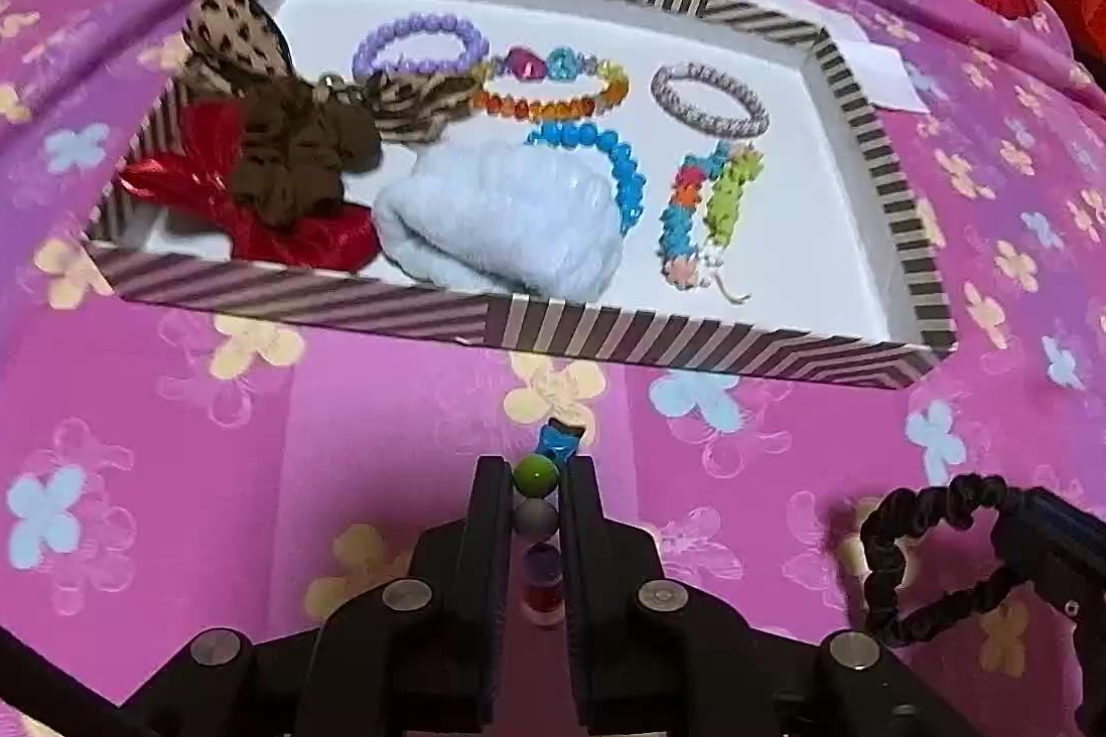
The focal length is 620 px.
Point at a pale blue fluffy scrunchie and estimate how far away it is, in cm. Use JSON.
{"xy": [499, 226], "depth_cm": 19.6}
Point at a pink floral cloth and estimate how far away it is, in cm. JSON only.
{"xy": [35, 447], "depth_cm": 16.7}
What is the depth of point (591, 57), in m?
0.303
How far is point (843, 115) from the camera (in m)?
0.303
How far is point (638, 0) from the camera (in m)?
0.322
